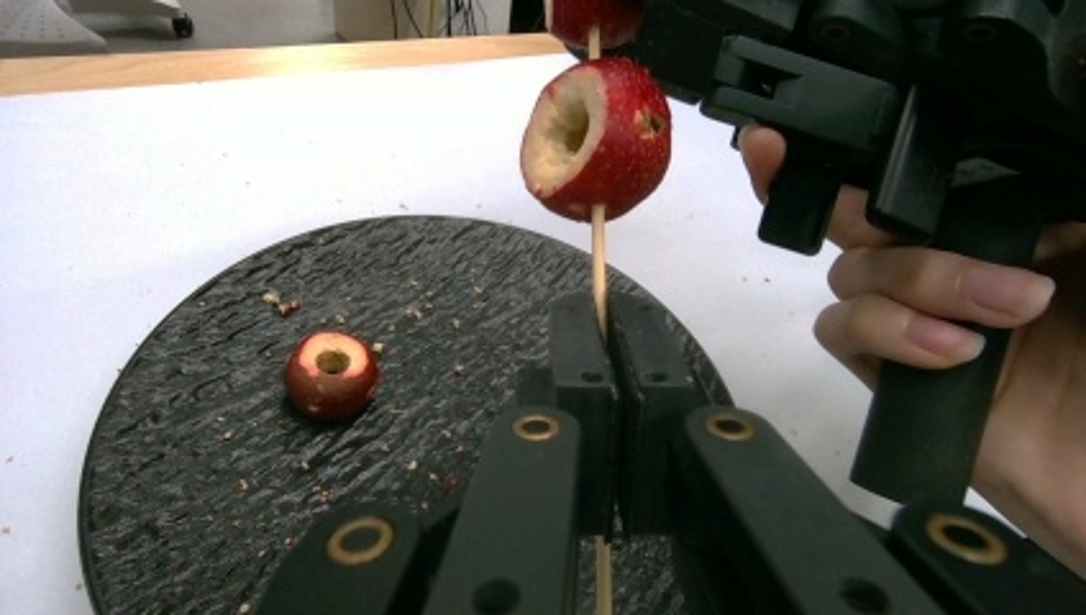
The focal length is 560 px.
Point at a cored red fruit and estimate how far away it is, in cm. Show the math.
Location: (595, 142)
Edges: (595, 60), (595, 219)
Span in the image = 219 − 60 = 159 px
Actual span ≈ 2.6 cm
Depth = focal length × actual span ÷ span in the image = 560 × 2.6 ÷ 159 = 9.2 cm
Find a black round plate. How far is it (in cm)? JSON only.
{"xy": [193, 424], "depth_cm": 17.0}
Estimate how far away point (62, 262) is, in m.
0.224
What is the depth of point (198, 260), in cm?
24.0
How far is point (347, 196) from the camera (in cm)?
29.3
